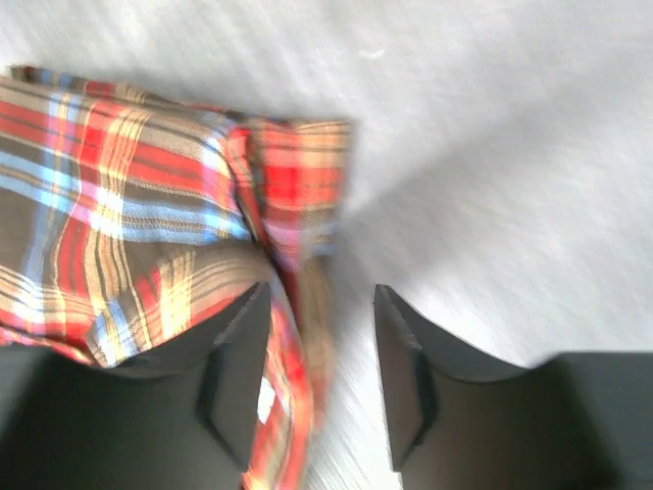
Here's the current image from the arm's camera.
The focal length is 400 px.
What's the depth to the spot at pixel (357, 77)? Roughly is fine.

About 0.20 meters from the camera.

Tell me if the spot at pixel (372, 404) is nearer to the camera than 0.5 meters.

yep

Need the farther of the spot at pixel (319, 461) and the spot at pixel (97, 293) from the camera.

The spot at pixel (319, 461) is deeper.

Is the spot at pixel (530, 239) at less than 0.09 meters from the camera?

nope

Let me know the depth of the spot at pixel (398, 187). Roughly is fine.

Maybe 0.21 meters.

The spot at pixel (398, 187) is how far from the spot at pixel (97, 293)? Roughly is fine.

I get 0.17 meters.

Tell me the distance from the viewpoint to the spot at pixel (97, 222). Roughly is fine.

It's about 0.21 meters away.

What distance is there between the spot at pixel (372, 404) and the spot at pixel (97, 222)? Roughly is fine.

They're about 0.19 meters apart.

